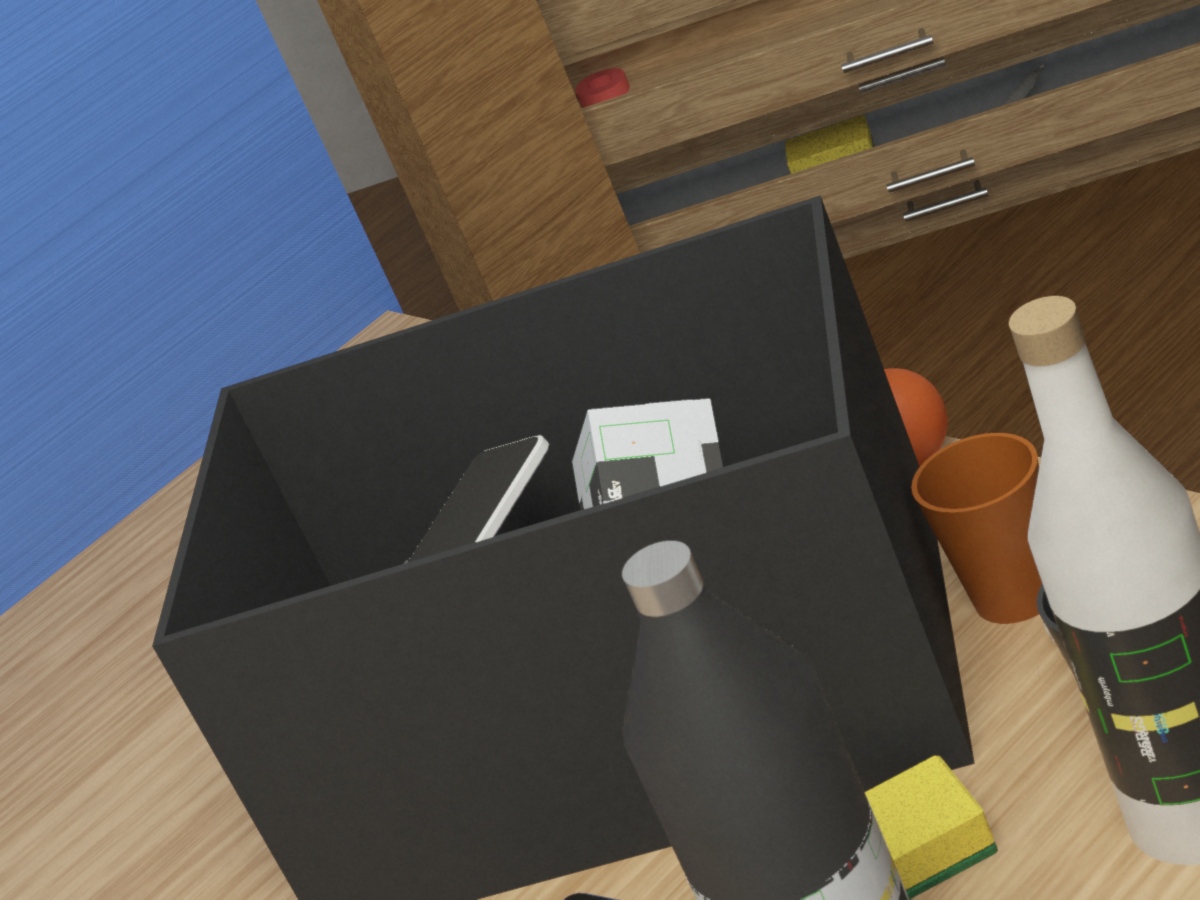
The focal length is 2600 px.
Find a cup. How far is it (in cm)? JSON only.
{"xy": [988, 528], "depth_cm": 142.8}
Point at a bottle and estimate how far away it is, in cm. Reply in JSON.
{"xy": [1118, 584], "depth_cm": 117.9}
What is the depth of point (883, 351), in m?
3.061
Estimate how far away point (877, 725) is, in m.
1.375
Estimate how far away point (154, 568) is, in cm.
188.5
